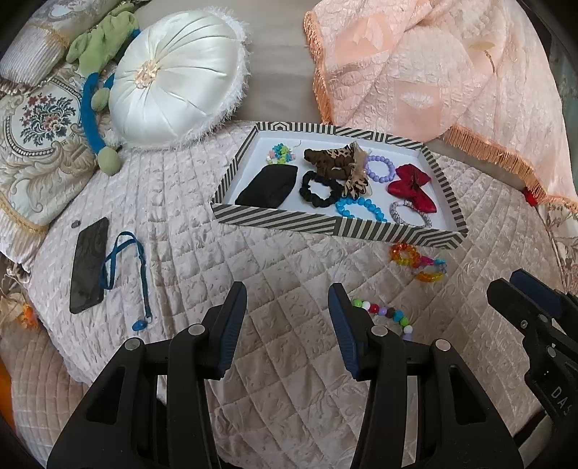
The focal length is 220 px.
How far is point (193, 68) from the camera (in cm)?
31.3
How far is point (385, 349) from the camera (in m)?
0.066
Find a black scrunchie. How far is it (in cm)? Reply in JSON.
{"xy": [314, 199], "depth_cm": 27.7}
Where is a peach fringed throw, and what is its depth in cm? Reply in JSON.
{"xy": [420, 70], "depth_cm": 29.4}
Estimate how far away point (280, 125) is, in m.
0.382
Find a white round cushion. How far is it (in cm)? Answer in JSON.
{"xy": [179, 78], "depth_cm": 32.0}
